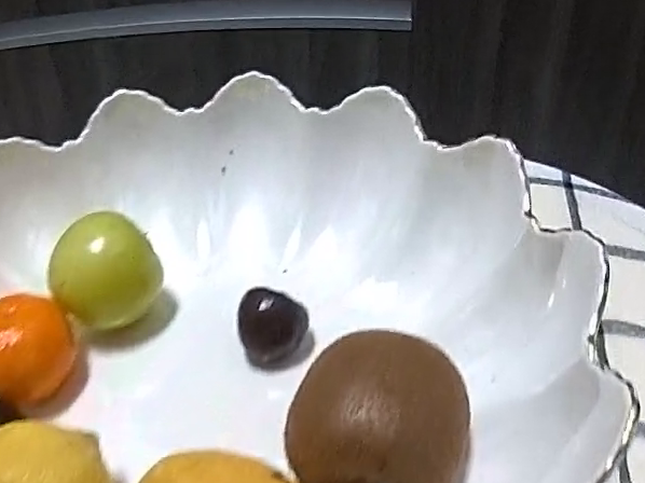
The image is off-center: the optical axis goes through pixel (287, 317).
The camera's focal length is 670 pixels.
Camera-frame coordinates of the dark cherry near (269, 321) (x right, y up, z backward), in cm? (-1.2, 0.6, -25.3)
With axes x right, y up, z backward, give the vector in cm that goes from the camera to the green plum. (-7.6, 2.3, -25.6)
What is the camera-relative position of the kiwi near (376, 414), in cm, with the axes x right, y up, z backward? (2.2, -2.2, -19.0)
